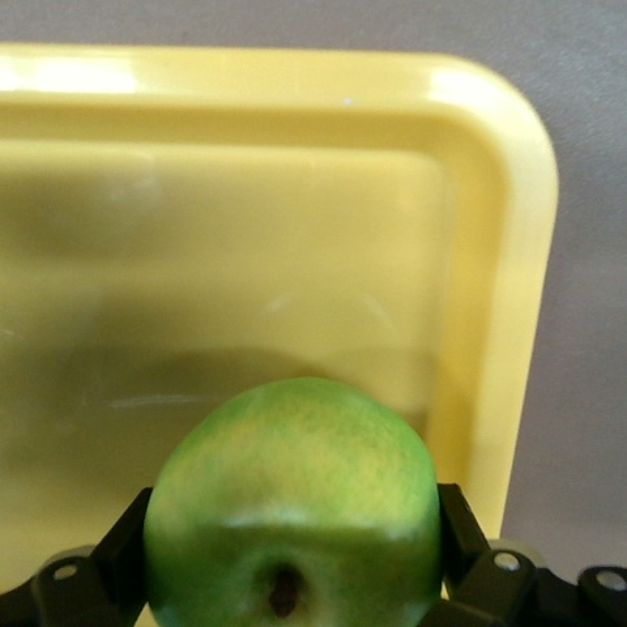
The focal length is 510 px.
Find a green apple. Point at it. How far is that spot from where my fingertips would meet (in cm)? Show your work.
Where the fingertips would meet: pixel (301, 499), depth ≈ 16.4 cm
Green apple: pixel (297, 504), depth ≈ 10.9 cm
Forward = object depth - fingertip depth = 10.9 - 16.4 = -5.5 cm
Right of the fingertips ≈ 0.3 cm
Down from the fingertips ≈ -1.9 cm
Total distance = √(forward² + right² + down²) = √((-5.5)² + 0.3² + (-1.9)²) = 5.8 cm
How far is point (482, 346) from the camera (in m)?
0.146
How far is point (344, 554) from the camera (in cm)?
10.9
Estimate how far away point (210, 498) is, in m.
0.112
